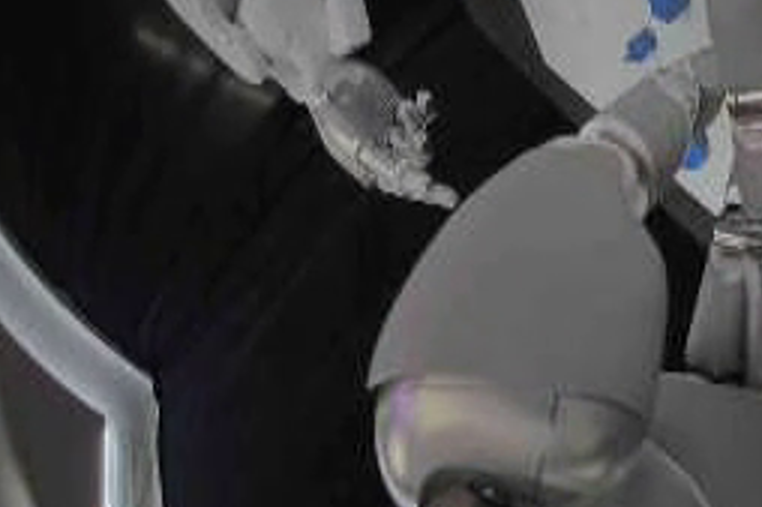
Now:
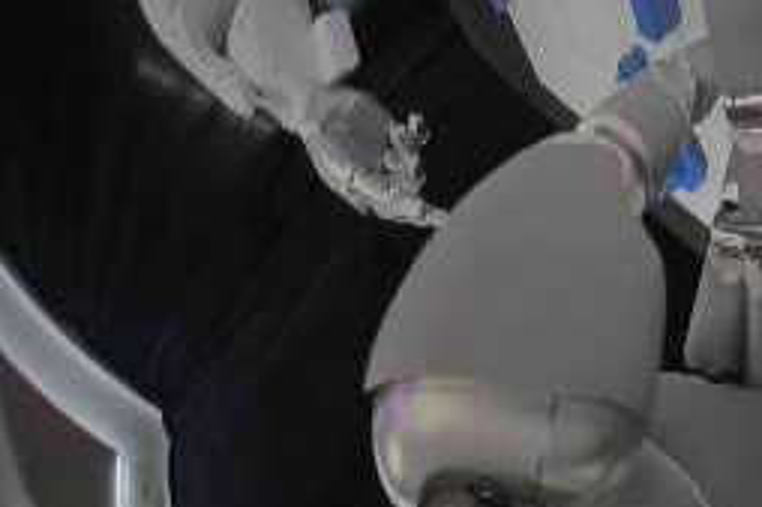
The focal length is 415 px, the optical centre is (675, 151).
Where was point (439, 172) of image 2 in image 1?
[440, 148]
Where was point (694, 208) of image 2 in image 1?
[698, 192]
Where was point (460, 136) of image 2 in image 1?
[459, 106]
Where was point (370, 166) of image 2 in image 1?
[377, 140]
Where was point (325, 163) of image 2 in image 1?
[332, 134]
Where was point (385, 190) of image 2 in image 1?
[391, 165]
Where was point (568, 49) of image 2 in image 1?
[578, 29]
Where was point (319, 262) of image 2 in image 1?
[318, 233]
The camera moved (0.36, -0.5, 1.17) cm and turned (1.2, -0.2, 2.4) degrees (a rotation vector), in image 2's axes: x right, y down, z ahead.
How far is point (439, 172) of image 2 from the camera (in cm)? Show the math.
In image 1: (440, 148)
Lens distortion: too large to triangulate
Depth by eye ≈ 104.0 cm
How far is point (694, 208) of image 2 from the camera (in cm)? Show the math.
In image 1: (698, 192)
Lens distortion: too large to triangulate
Depth by eye ≈ 32.6 cm
